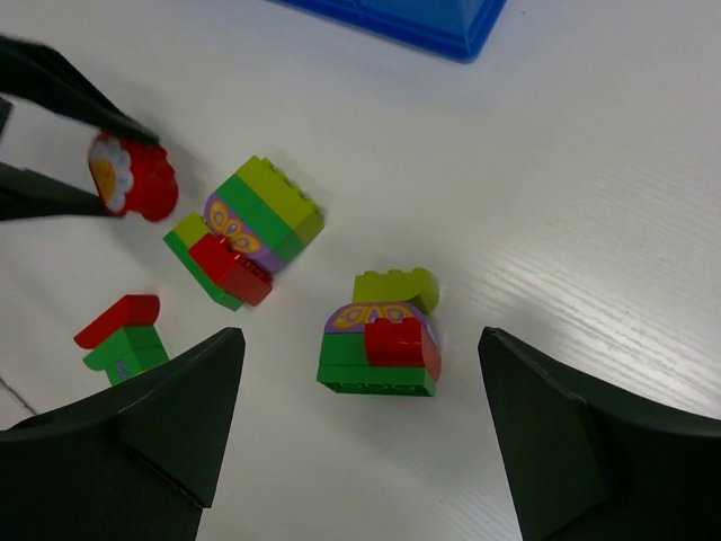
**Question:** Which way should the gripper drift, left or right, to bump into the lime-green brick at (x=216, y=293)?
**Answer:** Left.

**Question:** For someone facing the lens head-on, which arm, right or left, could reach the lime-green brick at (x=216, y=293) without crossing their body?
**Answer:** Right.

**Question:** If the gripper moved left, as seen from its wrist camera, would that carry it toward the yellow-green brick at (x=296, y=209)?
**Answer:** Yes.

